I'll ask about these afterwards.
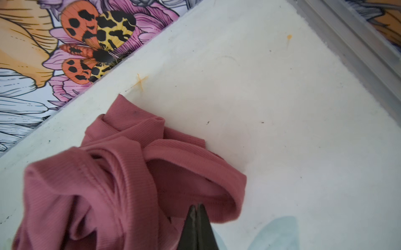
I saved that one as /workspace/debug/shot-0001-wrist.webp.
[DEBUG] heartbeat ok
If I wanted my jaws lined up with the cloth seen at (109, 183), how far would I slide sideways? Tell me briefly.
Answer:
About 5.3 cm to the left, I think.
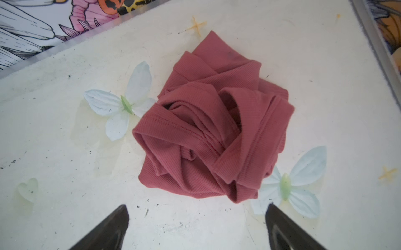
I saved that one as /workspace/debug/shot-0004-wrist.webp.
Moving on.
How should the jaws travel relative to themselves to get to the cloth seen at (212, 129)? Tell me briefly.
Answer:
1.6 cm to the right, 3.1 cm up and 5.5 cm forward.
